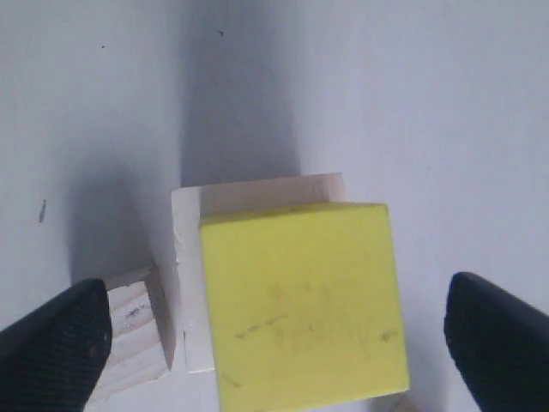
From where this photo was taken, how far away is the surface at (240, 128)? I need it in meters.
0.268
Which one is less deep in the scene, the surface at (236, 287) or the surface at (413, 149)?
surface at (236, 287)
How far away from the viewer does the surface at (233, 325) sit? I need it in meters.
0.126
